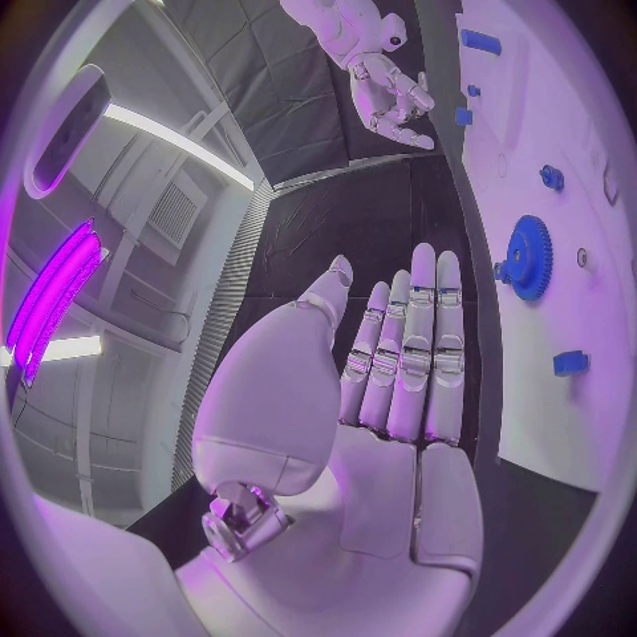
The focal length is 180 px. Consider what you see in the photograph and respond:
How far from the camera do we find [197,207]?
4.675ft

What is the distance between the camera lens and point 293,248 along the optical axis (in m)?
1.002

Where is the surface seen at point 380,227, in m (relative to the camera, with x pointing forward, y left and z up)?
(0.754, -0.271, 0.349)

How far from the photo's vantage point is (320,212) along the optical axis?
984 millimetres

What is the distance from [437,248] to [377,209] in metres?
0.342

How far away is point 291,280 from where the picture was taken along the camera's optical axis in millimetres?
936

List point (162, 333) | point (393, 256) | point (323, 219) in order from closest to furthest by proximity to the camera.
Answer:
point (393, 256), point (323, 219), point (162, 333)

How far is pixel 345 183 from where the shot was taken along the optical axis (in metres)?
0.963

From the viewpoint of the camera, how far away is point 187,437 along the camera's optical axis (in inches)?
37.26

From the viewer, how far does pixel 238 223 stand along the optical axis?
1611 millimetres

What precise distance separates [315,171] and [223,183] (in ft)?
4.425

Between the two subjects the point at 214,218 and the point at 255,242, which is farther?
the point at 214,218

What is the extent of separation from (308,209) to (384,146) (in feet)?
1.962

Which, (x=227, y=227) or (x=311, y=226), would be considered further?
(x=227, y=227)

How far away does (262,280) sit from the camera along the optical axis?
1.065 m

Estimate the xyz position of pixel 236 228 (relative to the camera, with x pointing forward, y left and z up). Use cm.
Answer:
(157.1, 83.9, 74.1)

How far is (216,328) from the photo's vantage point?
1.164m

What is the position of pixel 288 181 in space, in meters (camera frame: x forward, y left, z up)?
(1.260, 0.264, 0.910)

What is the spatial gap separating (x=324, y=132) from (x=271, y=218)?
0.631m

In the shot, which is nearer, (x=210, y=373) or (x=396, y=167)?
(x=396, y=167)

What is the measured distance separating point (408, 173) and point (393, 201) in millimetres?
207

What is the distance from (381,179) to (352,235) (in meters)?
0.351

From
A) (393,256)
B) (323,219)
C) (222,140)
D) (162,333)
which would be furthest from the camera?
(222,140)
